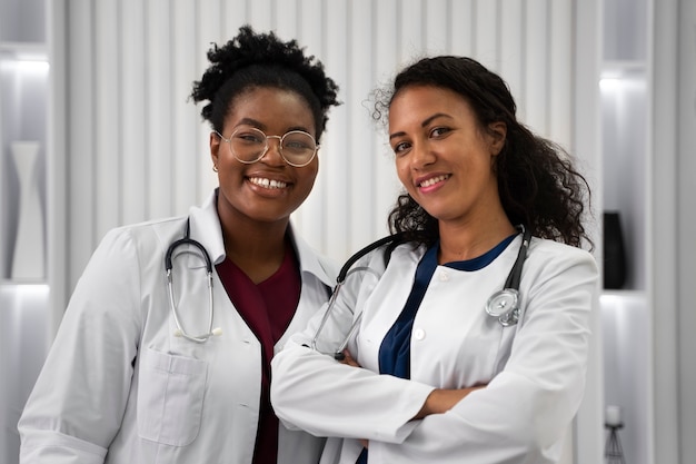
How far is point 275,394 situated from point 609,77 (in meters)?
1.84

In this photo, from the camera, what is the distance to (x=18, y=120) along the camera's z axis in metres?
2.48

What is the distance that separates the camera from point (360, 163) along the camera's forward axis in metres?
2.69

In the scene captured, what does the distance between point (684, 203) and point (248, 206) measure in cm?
165

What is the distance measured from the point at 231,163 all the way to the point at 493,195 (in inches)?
24.4

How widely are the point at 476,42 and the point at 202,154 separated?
1172mm

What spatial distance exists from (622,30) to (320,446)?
194 centimetres

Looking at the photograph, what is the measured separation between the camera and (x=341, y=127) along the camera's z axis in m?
2.69

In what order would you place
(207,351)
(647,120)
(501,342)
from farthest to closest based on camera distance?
(647,120), (207,351), (501,342)

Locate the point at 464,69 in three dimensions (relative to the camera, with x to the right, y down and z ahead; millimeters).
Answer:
(241, -337, 1411)

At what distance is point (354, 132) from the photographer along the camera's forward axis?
106 inches

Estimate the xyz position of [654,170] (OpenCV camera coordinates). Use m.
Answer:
(1.10, -0.22, 2.45)

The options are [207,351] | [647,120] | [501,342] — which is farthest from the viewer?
[647,120]

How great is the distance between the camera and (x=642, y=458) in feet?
8.07

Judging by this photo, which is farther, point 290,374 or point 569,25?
point 569,25

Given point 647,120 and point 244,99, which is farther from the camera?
point 647,120

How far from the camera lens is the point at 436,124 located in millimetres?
1382

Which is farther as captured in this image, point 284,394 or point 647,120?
point 647,120

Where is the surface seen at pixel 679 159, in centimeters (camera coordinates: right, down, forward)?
(119, -26, 244)

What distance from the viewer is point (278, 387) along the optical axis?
4.55 ft

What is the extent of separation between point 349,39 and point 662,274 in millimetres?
1473

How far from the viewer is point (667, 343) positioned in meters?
2.45

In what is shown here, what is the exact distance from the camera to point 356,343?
1.50 m
